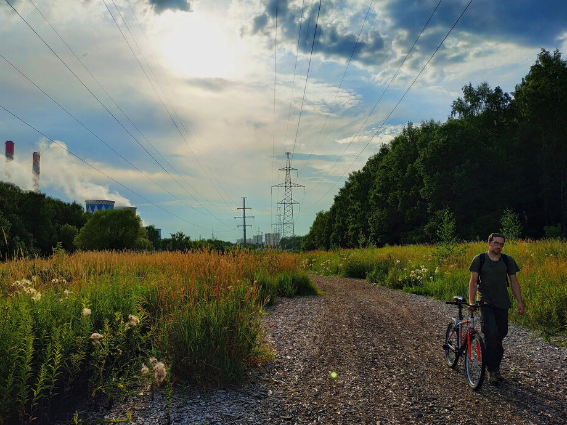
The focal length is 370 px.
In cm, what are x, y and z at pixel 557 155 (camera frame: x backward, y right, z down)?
(-3310, 2345, -487)

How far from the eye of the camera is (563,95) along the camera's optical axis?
3225cm

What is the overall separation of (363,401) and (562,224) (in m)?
34.7

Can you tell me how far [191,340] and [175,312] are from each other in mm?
480

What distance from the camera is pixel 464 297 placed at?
11.1m

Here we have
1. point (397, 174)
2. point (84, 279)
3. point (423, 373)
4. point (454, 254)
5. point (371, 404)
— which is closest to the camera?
point (371, 404)

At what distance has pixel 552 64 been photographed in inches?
1295

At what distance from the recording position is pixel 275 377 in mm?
4900

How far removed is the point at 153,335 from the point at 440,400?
3.78m

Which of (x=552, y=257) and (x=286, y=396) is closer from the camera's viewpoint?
(x=286, y=396)

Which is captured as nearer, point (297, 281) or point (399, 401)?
point (399, 401)

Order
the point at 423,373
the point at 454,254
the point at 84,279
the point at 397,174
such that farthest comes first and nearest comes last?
1. the point at 397,174
2. the point at 454,254
3. the point at 84,279
4. the point at 423,373

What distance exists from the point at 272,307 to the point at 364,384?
505 cm

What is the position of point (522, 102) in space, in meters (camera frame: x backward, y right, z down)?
(-35.79, 22.23, -10.22)

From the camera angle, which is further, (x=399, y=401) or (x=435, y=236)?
(x=435, y=236)

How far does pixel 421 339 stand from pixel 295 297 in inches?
192

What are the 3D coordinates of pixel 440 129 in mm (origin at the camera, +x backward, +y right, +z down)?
(-37337, 15326, -8162)

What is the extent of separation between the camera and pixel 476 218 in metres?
33.6

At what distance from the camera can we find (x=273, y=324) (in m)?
7.64

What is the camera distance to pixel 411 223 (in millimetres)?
43012

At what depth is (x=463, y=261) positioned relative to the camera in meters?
13.8

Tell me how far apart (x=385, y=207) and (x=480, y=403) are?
4317 centimetres

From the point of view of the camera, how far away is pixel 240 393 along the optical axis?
170 inches
